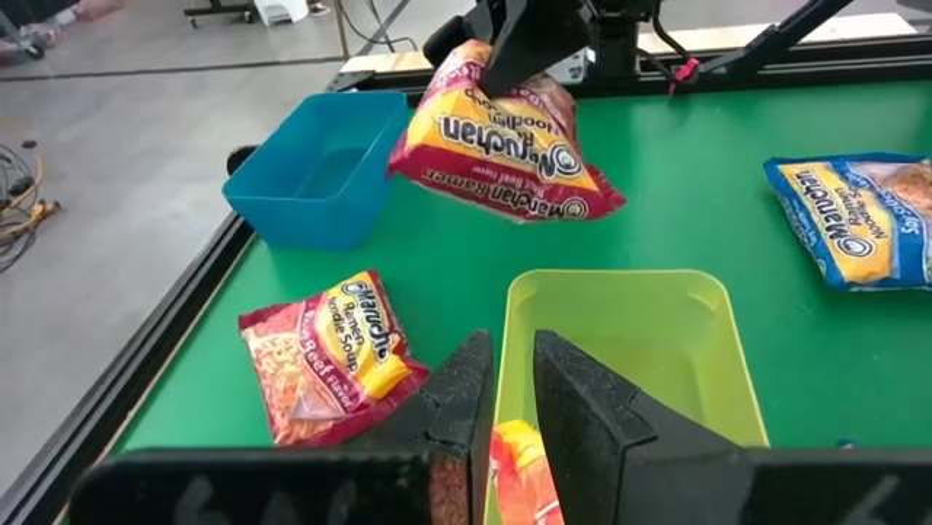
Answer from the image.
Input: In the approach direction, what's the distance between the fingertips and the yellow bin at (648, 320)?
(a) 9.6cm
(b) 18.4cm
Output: (b)
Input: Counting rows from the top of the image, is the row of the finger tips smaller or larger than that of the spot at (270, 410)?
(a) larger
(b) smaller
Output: (b)
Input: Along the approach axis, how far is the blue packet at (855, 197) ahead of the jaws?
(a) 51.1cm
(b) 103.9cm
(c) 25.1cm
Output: (c)
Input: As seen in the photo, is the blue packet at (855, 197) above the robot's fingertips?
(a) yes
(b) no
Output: (a)
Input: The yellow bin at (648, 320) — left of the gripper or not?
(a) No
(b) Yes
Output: (a)
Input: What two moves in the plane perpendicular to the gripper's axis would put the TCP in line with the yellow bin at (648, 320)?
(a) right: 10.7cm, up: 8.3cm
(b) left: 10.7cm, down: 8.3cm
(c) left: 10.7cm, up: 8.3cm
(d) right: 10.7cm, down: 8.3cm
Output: (d)
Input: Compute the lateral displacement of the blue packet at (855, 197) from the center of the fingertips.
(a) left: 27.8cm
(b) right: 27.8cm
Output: (b)
